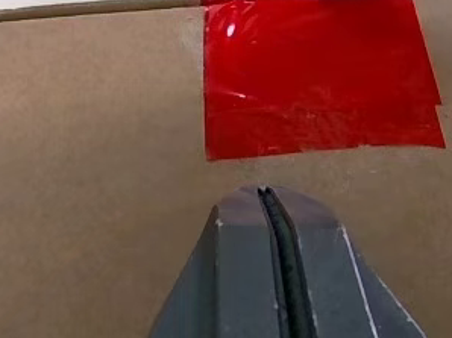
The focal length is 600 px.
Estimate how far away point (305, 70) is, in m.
0.13
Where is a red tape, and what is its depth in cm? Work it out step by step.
Location: (310, 70)
Edge pixels: (205, 74), (428, 61)
Size in the image = sqrt((428 - 205)^2 + (74 - 61)^2) = 223 px
Actual size: about 4.8 cm
Depth = focal length * actual size / size in the image = 600 * 4.8 / 223 = 12.9 cm
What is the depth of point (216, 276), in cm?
6.7
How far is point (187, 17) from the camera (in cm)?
14.1
